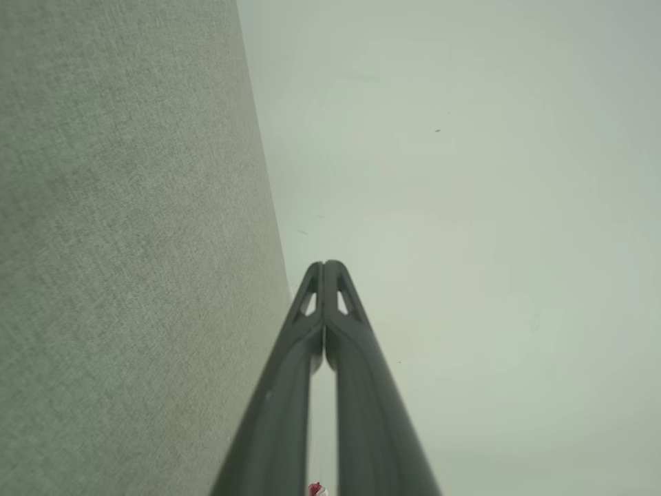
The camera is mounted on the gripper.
<question>For this image, is point (204, 83) less than 0.44 m away from the camera? Write 1 for yes and 0 for no.</question>
<answer>1</answer>
<question>Where along the depth axis is point (52, 408), counting from the camera, in m?</question>
<answer>It's about 0.137 m away.</answer>
<question>Camera-wise, point (165, 241) or point (23, 123), which is closer?</question>
<answer>Point (23, 123) is the nearer one.</answer>
<question>Please compute the straight-line distance between point (23, 123) and point (165, 241). I need it in m.</question>
<answer>Somewhere around 0.107 m.</answer>
